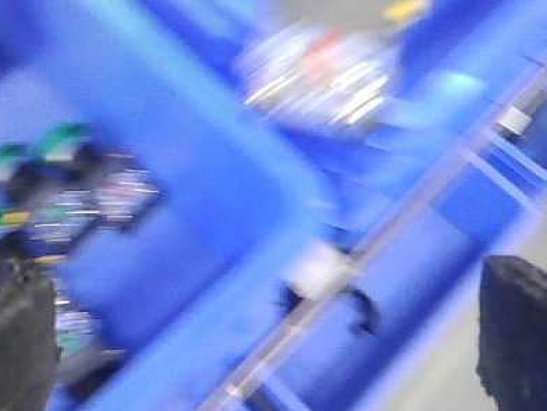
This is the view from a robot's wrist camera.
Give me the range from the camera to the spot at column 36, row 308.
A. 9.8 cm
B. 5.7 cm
A
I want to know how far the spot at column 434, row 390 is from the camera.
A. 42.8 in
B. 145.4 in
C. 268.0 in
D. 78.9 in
A
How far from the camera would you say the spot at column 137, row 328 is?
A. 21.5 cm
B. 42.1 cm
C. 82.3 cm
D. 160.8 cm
B
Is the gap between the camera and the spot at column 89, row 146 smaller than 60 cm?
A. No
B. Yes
B
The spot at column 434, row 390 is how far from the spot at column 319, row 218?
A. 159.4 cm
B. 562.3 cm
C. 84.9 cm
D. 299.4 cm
C
